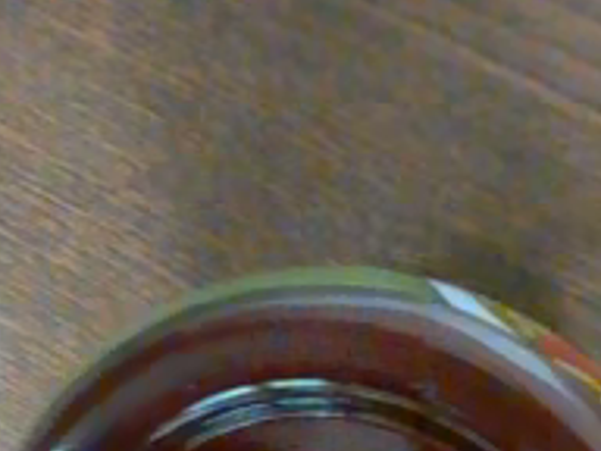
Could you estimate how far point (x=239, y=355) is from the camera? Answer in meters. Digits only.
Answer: 0.081
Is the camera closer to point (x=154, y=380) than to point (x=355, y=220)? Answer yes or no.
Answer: Yes
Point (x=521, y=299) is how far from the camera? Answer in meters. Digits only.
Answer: 0.161
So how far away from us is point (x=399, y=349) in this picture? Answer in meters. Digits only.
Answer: 0.079
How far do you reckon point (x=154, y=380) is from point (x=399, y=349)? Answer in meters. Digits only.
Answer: 0.020
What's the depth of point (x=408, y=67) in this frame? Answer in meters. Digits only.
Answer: 0.168
